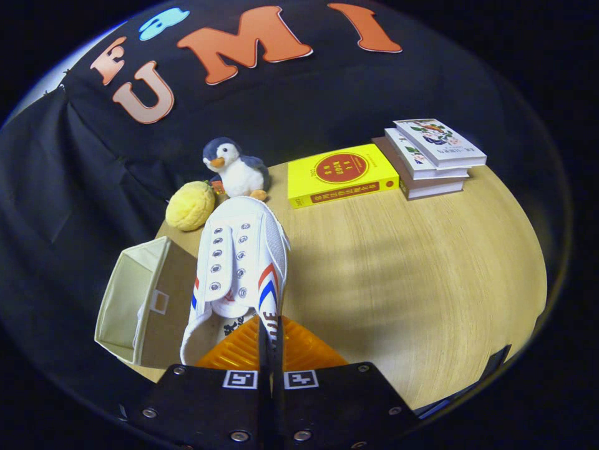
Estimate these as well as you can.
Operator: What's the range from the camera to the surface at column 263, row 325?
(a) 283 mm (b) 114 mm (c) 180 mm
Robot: b
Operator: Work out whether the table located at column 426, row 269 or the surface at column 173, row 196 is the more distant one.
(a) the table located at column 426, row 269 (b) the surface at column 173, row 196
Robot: b
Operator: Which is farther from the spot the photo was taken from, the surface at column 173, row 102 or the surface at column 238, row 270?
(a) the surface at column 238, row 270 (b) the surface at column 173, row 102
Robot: b
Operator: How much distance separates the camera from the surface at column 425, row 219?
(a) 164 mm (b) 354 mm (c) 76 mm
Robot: b
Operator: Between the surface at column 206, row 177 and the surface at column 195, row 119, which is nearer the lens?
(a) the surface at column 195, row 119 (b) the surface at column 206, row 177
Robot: a
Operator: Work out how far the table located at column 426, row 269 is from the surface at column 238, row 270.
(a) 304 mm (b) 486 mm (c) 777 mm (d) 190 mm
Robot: a
